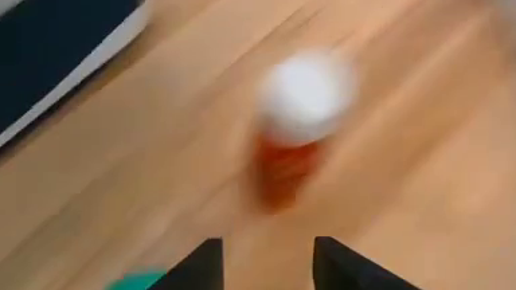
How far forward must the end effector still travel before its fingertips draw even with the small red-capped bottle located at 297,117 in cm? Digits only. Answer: 6.0
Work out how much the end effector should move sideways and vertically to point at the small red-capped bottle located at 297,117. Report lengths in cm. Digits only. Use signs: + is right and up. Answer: [+1.3, +2.3]
